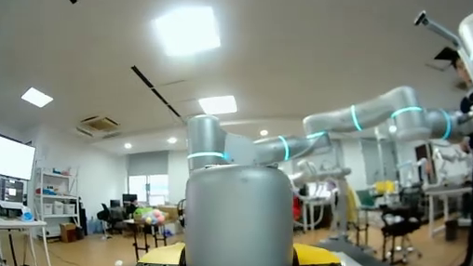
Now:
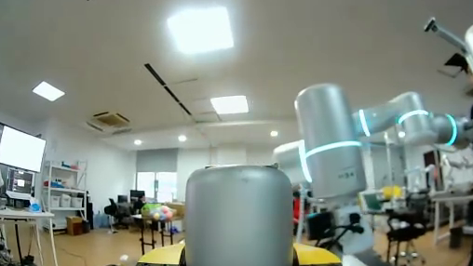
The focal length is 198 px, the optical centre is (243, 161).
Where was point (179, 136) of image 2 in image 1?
[169, 138]
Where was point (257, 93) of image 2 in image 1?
[245, 93]
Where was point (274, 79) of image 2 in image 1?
[262, 78]
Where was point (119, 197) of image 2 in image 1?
[112, 202]
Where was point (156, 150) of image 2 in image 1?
[147, 153]
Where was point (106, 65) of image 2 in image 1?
[93, 69]
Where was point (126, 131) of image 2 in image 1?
[115, 135]
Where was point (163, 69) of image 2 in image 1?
[150, 71]
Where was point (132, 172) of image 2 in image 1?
[124, 176]
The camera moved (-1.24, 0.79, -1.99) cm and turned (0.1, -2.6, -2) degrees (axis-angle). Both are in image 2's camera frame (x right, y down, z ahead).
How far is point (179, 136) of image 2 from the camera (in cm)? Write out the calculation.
In image 1: (169, 138)
Lens distortion: small
With the camera's turn undone = (169, 138) rotated by (-0.1, 2.6, 2) degrees = (180, 136)
Disparity in x = 180 - 179 = 1 px, too small to triangulate
Estimated depth ≈ 467.2 cm
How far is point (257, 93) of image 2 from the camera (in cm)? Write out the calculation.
In image 1: (245, 93)
Lens distortion: small
With the camera's turn undone = (245, 93) rotated by (-0.1, 2.6, 2) degrees = (256, 94)
Disparity in x = 256 - 257 = -1 px, too small to triangulate
Estimated depth ≈ 311.7 cm
